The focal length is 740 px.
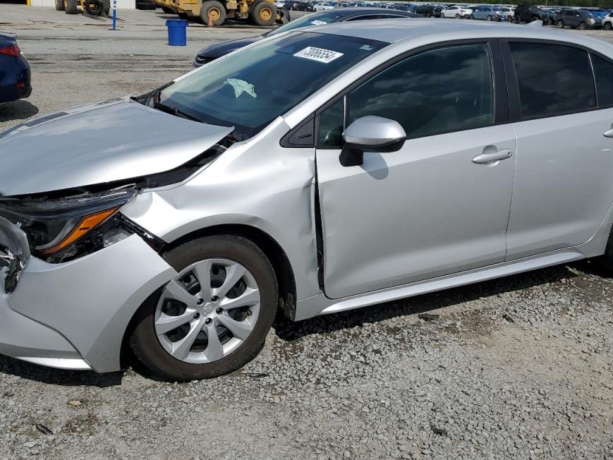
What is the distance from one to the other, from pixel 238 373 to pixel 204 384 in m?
0.18

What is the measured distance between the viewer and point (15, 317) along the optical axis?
3.11m

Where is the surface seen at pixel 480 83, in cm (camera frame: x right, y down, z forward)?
(96, -81, 402)

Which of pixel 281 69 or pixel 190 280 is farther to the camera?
pixel 281 69

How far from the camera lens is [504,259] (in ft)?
13.7

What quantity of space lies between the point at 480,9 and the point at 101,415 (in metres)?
54.5

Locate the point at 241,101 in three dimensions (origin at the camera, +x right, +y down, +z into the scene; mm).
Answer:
(-348, -687, 3923)

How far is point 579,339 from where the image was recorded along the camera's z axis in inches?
160

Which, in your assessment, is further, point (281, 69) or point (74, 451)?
point (281, 69)

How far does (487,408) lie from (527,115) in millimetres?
1677

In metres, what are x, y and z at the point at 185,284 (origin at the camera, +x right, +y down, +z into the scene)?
(-0.53, 0.24, 3.25)

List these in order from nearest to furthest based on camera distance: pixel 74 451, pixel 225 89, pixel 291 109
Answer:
pixel 74 451
pixel 291 109
pixel 225 89

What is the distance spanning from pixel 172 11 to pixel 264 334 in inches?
1373

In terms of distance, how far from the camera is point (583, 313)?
4387 mm

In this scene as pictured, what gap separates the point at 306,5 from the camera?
55.0 metres

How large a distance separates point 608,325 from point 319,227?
192 centimetres

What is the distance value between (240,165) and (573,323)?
222 cm

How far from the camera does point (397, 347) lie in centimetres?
389

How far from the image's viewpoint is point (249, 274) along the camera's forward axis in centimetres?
338

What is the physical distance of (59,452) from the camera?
9.81 feet

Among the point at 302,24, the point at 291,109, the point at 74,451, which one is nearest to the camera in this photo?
the point at 74,451

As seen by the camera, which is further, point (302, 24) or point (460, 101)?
point (302, 24)

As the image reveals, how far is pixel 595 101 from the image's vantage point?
4.40 metres
